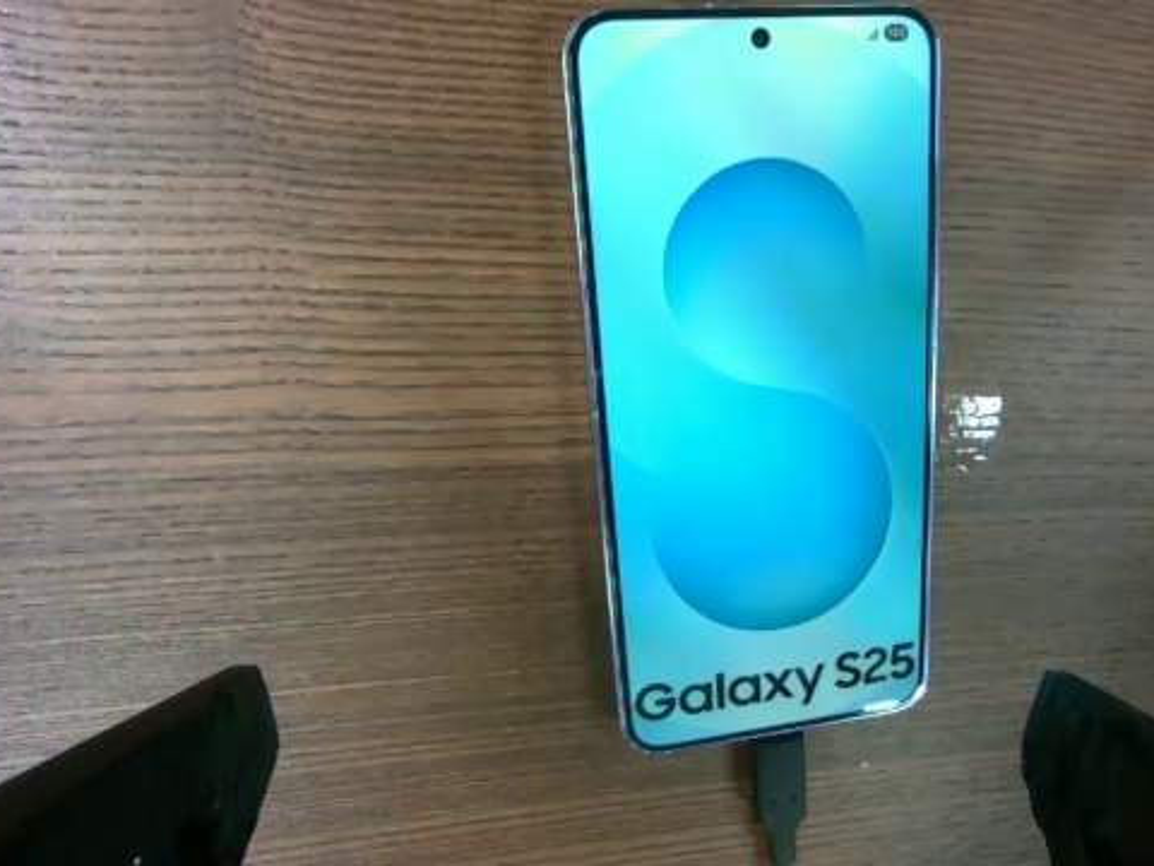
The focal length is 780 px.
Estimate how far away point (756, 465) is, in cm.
15.6
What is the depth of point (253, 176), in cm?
13.4
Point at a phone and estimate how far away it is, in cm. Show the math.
Location: (758, 362)
Opposite edges: (592, 380), (934, 375)
Span in pixels = √((934 − 592)² + (380 − 375)²) = 342 px
True span ≈ 7.0 cm
Distance from the camera = focal length × true span ÷ span in pixels = 780 × 7.0 ÷ 342 = 16.0 cm
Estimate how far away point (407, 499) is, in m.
0.152
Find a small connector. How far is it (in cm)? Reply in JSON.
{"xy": [780, 790], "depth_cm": 18.2}
